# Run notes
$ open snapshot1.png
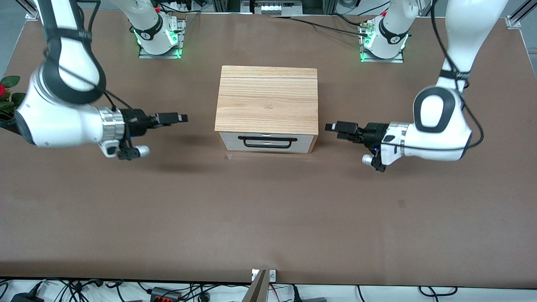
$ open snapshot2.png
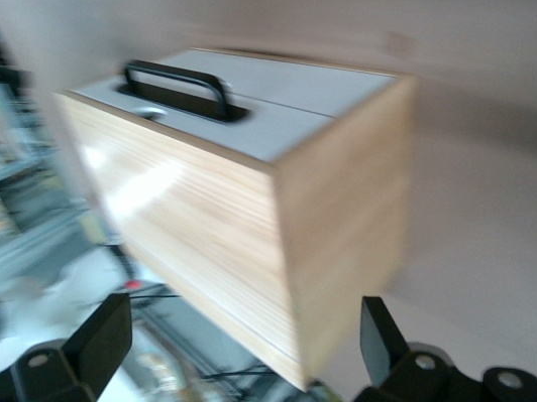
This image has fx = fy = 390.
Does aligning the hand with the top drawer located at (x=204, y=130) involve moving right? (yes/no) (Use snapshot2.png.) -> No
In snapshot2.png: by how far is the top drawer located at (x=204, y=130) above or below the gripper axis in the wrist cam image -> Up 6.7 cm
